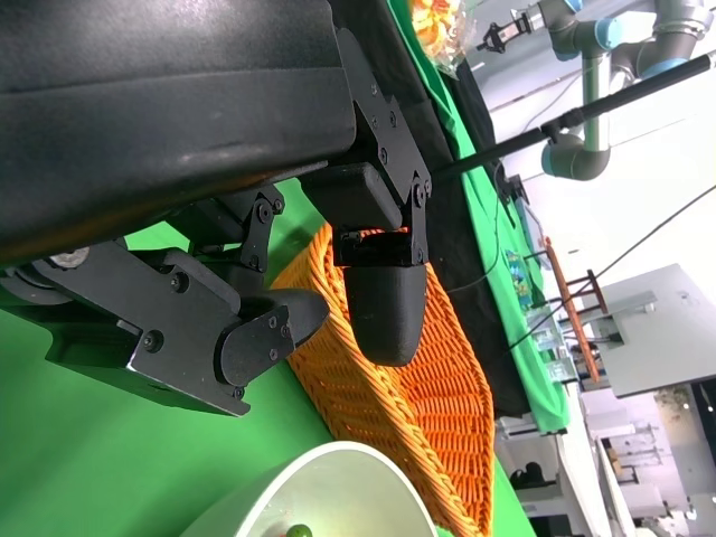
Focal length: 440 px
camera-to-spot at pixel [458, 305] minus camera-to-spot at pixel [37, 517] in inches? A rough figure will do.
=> 29
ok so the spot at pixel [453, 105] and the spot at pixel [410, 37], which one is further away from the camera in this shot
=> spot at pixel [453, 105]
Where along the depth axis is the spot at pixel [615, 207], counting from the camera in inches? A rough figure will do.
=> 71
